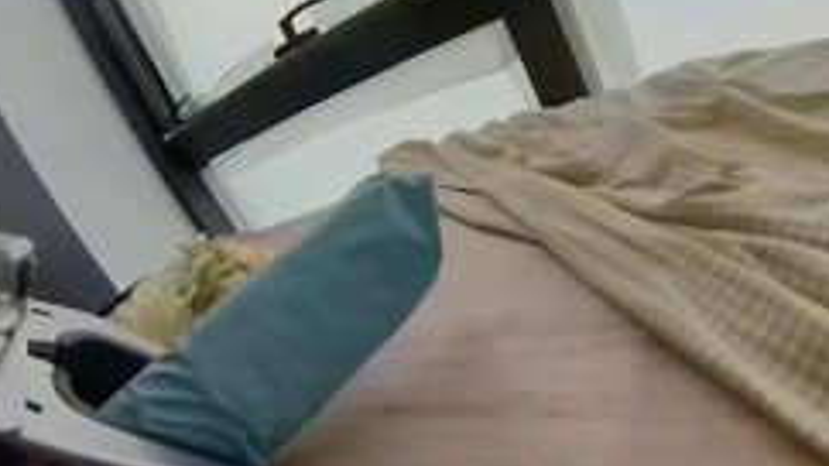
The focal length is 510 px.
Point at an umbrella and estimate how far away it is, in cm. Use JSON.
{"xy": [289, 327], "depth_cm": 19.7}
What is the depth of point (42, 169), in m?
0.848
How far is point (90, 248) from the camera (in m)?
0.908
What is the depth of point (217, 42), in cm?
100.6
